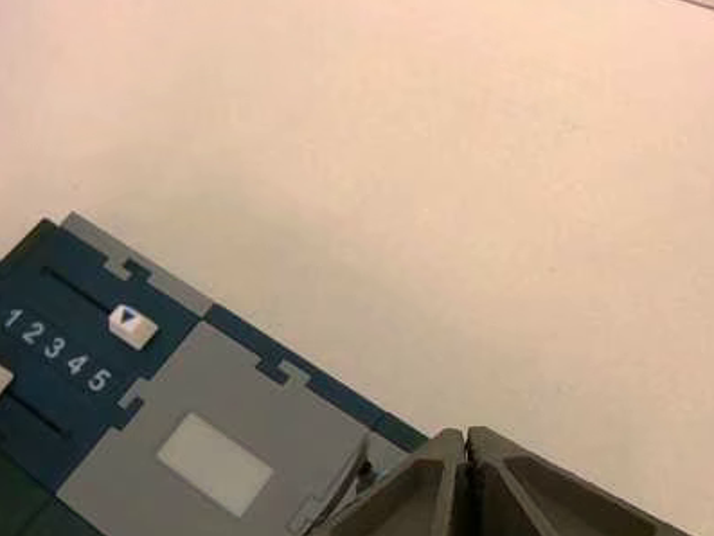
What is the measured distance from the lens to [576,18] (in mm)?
540

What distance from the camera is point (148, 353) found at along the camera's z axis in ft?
1.189

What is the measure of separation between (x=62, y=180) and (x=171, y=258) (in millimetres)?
106

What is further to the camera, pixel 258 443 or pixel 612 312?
pixel 612 312

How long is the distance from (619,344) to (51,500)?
0.972ft

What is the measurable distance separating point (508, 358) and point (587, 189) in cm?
12.5

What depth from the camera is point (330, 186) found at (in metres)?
0.501

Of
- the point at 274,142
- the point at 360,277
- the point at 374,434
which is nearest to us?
the point at 374,434

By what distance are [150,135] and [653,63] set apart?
34.6 cm

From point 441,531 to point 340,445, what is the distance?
24.2cm

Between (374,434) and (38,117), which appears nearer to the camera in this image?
(374,434)

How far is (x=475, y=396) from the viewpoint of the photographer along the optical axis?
41.6 cm

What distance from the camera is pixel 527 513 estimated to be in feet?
0.304

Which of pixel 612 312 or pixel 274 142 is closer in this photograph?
pixel 612 312

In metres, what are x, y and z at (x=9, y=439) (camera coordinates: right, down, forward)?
(-0.154, 0.078, 0.351)

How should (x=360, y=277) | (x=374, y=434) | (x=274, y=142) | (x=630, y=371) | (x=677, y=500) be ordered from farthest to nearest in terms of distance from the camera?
1. (x=274, y=142)
2. (x=360, y=277)
3. (x=630, y=371)
4. (x=677, y=500)
5. (x=374, y=434)

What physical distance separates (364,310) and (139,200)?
17.3cm

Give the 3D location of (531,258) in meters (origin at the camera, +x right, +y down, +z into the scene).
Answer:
(0.105, -0.005, 0.453)

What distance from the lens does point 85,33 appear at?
0.603 m

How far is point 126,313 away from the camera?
370 mm

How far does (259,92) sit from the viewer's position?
0.549 metres

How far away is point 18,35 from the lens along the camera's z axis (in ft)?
2.012

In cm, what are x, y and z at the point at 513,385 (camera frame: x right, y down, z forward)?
(8.7, 6.6, 41.5)
